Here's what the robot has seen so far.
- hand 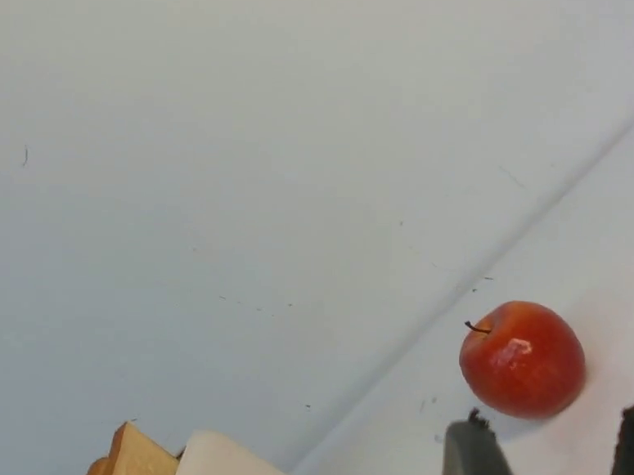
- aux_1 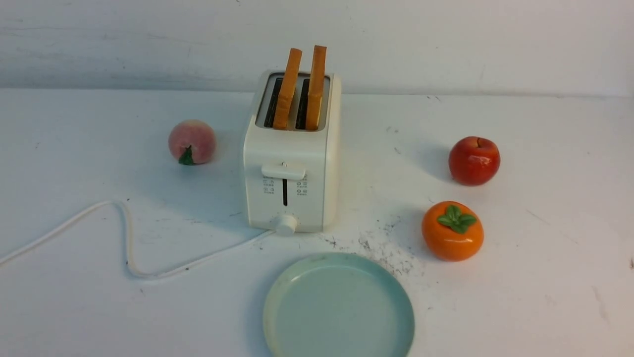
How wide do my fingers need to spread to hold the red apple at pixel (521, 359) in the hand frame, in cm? 7.9 centimeters
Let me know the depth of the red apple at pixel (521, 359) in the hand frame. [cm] 50.1 centimeters from the camera.
